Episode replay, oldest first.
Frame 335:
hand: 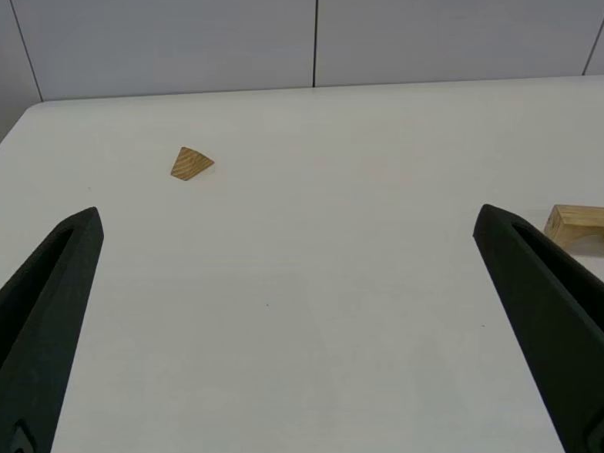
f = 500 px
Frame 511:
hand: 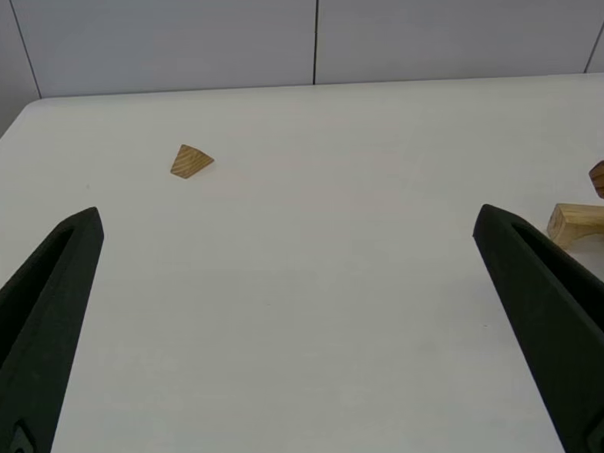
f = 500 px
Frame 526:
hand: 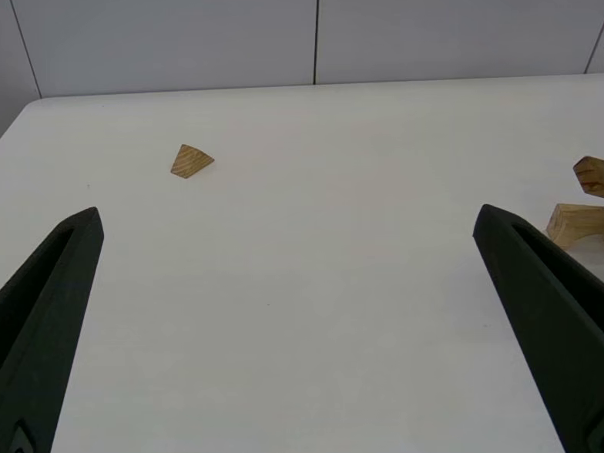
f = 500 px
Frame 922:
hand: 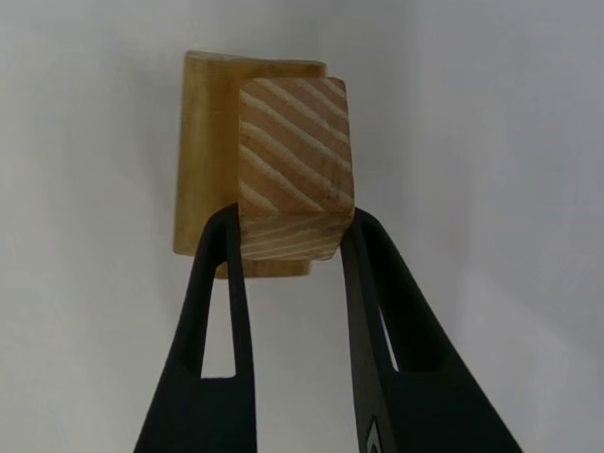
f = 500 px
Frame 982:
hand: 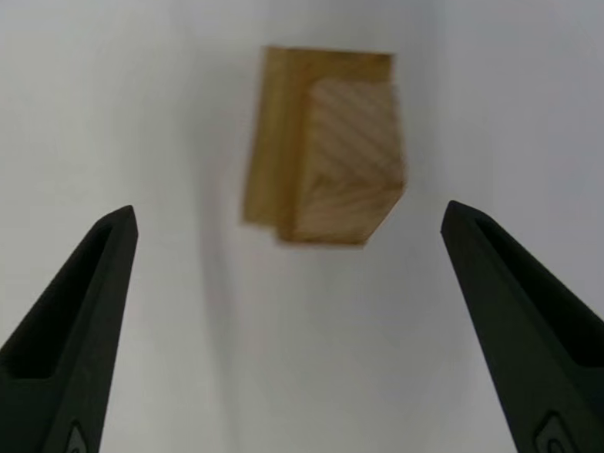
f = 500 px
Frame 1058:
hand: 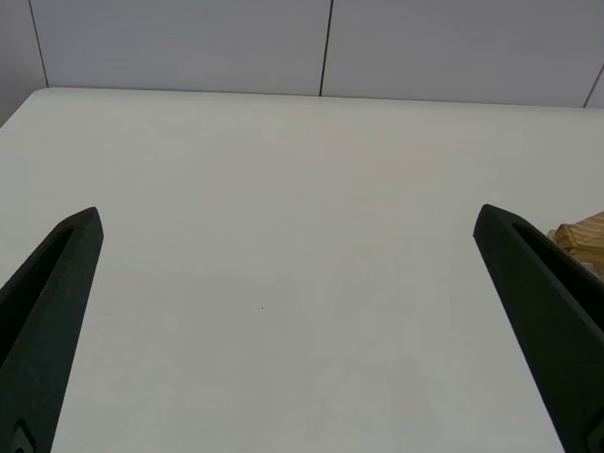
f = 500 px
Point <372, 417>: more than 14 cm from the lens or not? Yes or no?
yes
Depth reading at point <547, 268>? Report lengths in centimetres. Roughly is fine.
10
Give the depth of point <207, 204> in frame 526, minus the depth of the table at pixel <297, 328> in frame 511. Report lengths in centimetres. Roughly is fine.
12
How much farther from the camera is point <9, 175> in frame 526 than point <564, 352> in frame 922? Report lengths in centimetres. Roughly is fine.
29
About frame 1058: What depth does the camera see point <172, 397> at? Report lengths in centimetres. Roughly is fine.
32
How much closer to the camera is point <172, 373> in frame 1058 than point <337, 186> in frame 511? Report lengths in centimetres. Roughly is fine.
19
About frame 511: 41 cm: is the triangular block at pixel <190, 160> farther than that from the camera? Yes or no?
yes
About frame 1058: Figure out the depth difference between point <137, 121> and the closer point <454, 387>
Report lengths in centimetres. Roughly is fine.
27
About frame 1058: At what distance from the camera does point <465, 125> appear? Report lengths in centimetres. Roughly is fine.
69
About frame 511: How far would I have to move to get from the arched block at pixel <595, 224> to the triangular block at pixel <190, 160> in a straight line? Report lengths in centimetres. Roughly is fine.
38
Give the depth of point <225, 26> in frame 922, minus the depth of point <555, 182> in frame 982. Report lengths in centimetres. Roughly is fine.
-5
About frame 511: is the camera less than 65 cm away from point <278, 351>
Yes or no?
yes
